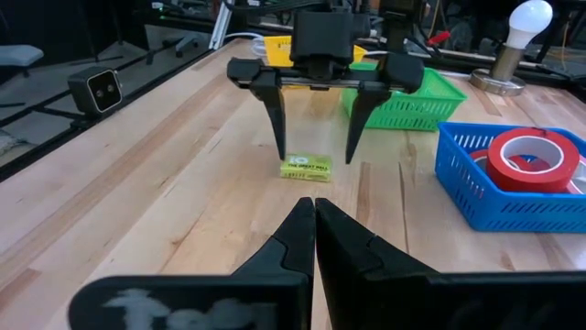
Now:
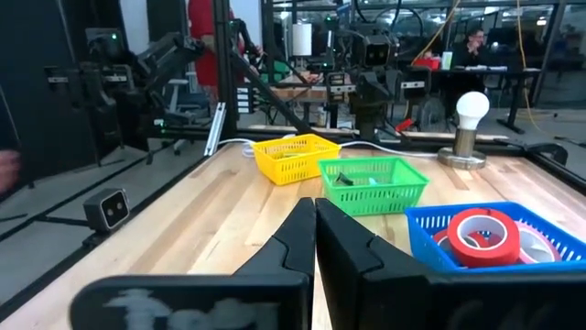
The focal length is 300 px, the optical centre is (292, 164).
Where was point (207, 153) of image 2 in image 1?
[212, 46]
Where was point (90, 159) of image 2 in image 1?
[86, 52]
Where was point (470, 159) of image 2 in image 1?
[507, 84]
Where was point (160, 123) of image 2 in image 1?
[159, 7]
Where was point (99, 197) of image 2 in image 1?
[86, 74]
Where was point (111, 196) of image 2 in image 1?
[100, 75]
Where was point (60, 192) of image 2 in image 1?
[57, 84]
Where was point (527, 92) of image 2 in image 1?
[568, 27]
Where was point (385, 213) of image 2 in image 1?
[407, 128]
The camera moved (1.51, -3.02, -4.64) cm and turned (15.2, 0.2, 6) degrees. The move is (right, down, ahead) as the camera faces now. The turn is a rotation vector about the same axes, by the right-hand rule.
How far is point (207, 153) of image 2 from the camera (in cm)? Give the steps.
In image 1: (212, 46)
Lens distortion: small
Without the rotation = (212, 46) rotated by (-15.2, -0.2, -6) degrees = (209, 139)
Parallax in y = 139 - 153 = -14 px
Pixels from centre = 139 - 164 = -25 px
Depth = (focal length * move down - pixels from centre * move ahead) / parallax = (300 * (-3.02) - (-25) * (-4.64)) / (-14) = (-906 - 116) / (-14) = -1022 / (-14) = 73.0 cm
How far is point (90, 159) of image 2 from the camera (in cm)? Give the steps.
In image 1: (86, 52)
Lens distortion: small
Without the rotation = (86, 52) rotated by (-15.2, -0.2, -6) degrees = (89, 157)
Parallax in y = 157 - 159 = -2 px, too small to triangulate
Depth by eye ~ 298.7 cm
